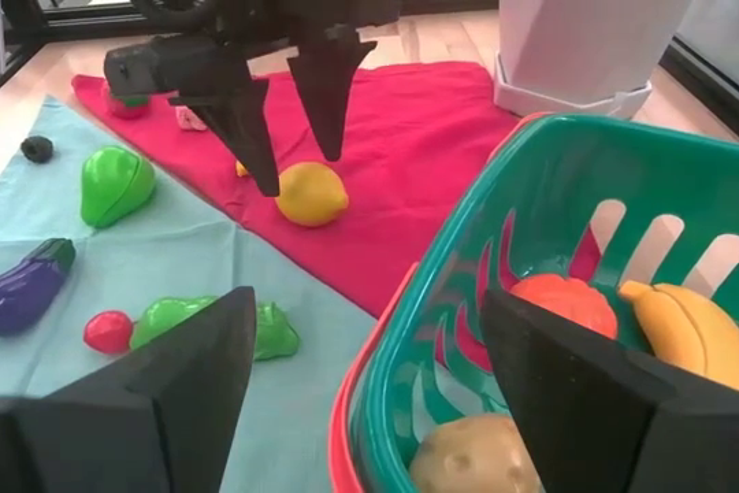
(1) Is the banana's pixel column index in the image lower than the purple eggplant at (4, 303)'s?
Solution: no
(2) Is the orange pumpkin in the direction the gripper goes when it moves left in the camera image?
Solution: no
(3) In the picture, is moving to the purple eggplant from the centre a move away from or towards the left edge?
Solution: towards
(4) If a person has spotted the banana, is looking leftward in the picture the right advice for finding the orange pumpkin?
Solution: yes
